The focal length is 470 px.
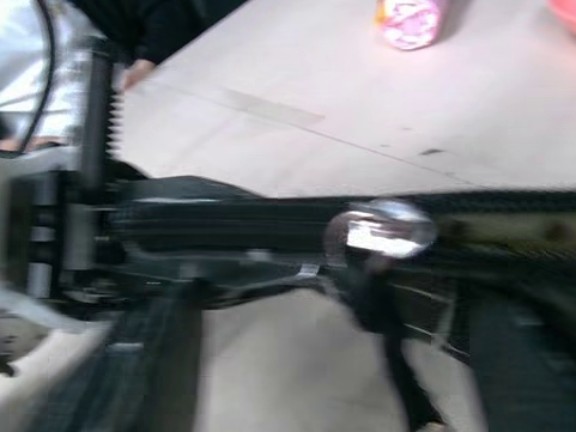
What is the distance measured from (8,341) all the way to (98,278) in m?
0.152

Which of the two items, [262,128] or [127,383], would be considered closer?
[127,383]

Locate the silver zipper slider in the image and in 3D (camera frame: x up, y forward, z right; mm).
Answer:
[380, 229], at (-2, 80, 16)

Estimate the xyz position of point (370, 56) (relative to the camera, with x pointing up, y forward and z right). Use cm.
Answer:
(14.3, 43.4, 7.4)

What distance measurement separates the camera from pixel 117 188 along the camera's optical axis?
149mm

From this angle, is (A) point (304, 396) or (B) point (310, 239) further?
(A) point (304, 396)

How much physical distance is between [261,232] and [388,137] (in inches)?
10.88

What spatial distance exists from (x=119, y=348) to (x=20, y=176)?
9.2 centimetres

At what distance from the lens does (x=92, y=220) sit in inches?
5.46

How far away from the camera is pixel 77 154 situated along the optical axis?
0.473 ft

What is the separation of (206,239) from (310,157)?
27.8 centimetres

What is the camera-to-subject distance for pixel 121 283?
14.0 cm

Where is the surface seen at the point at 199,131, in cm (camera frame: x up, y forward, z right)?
(8.1, 45.4, -8.5)

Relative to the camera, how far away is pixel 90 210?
0.140 metres

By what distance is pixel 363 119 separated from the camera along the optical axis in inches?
14.60

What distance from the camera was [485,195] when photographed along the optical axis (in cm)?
7.6

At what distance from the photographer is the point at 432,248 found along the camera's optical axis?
0.078 metres

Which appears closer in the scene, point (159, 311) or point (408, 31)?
point (159, 311)
